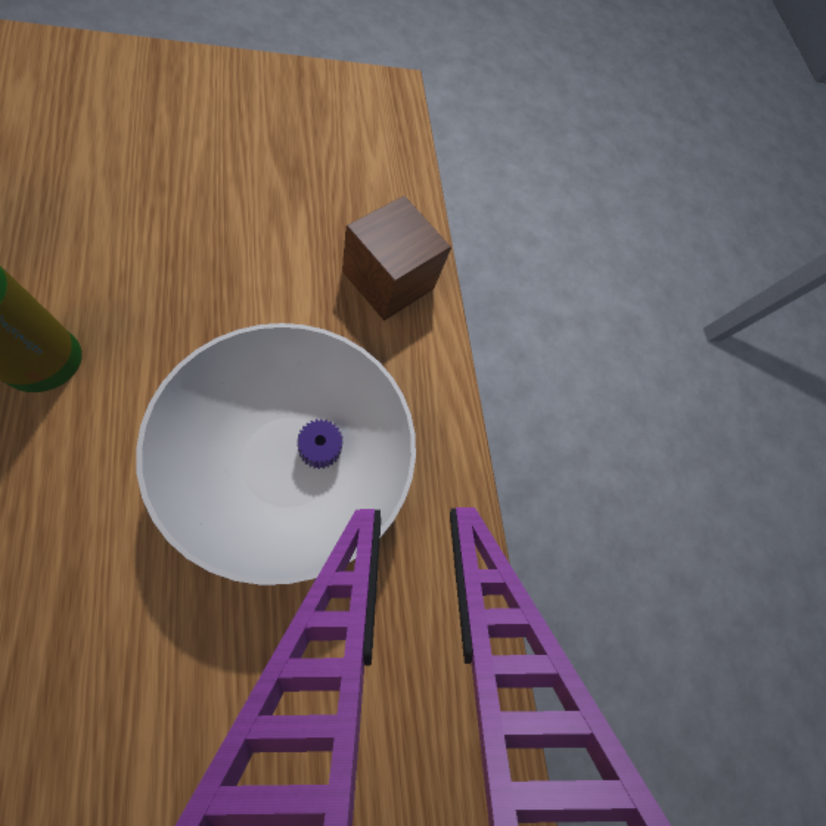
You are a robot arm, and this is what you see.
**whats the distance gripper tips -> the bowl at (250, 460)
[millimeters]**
Approximately 240 mm.

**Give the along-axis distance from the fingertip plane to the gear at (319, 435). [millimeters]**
Approximately 173 mm.

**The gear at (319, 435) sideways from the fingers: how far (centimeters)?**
Left 6.5 cm.

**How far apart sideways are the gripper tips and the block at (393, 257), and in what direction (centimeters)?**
Left 1.3 cm.

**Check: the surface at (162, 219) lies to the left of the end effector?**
Yep.

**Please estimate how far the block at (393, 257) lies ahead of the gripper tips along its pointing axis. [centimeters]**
Approximately 26.5 cm.

